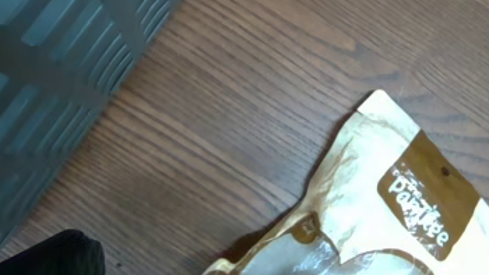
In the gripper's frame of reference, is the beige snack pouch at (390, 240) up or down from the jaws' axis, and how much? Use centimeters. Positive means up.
-14.1

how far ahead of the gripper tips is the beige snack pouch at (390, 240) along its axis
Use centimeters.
15.2

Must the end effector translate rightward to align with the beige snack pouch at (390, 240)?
yep

